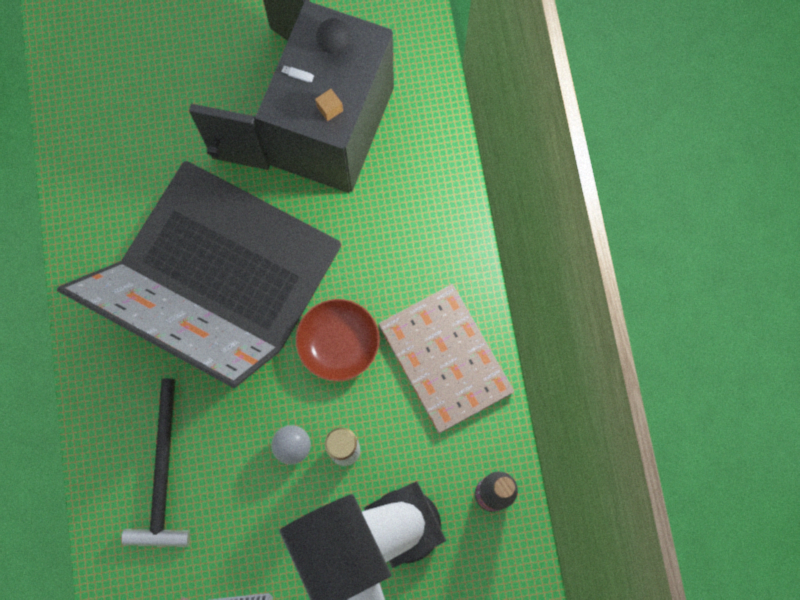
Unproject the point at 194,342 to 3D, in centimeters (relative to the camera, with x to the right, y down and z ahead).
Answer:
(-33.9, 7.0, 172.1)

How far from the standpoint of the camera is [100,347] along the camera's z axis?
1.86 meters

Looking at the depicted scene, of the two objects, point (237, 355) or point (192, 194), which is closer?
point (237, 355)

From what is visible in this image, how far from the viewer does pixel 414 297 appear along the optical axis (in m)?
1.88

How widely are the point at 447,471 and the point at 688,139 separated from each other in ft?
4.64

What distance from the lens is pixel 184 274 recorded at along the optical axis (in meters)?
1.88

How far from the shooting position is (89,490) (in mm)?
1802

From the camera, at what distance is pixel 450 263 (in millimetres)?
1894

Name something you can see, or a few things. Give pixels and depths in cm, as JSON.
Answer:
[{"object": "book", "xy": [446, 358], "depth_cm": 183.4}, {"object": "plug", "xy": [297, 74], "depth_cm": 172.9}]

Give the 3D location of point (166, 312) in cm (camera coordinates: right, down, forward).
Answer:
(-39.8, 2.1, 177.6)

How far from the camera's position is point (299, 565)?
1162mm

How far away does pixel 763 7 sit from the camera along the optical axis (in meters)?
2.89

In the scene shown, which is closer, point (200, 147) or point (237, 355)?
point (237, 355)

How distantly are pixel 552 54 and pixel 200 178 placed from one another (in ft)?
2.21

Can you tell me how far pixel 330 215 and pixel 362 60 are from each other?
1.006ft

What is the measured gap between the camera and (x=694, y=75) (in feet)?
9.34

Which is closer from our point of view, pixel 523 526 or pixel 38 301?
pixel 523 526

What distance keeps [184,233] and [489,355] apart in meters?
0.59
